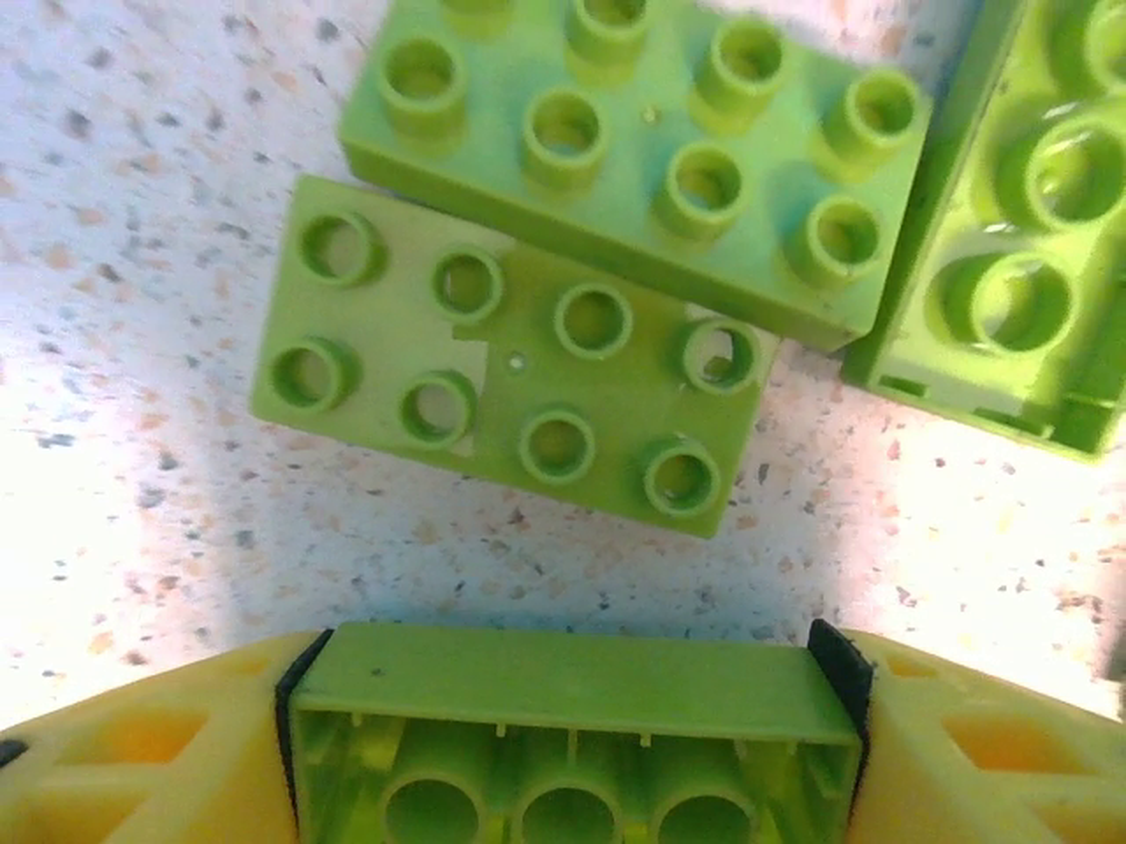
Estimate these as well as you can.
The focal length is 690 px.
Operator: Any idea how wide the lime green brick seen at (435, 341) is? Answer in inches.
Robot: approx. 1.1 inches
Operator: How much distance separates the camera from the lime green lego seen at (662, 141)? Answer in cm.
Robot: approx. 7.7 centimetres
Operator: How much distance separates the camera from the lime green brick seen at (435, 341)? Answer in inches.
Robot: approx. 3.3 inches
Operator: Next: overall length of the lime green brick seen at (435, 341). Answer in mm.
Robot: approx. 61 millimetres
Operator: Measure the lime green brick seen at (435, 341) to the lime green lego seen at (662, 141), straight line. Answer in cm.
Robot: approx. 3.6 centimetres
